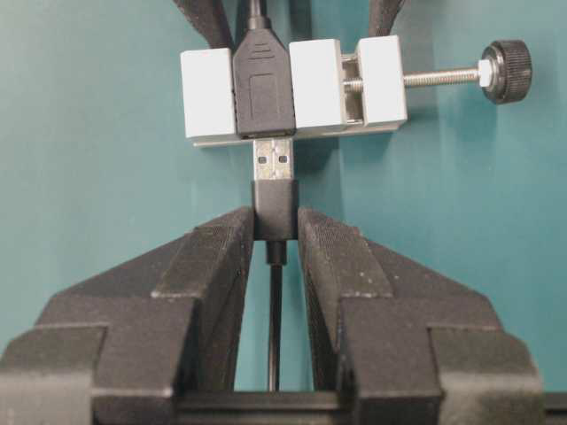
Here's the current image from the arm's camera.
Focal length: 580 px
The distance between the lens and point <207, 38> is 86 mm.
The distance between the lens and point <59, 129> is 99 mm.
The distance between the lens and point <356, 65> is 91 mm.
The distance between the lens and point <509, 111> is 93 mm.
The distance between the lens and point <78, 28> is 98 mm.
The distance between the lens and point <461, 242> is 94 mm.
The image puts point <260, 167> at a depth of 102 mm.
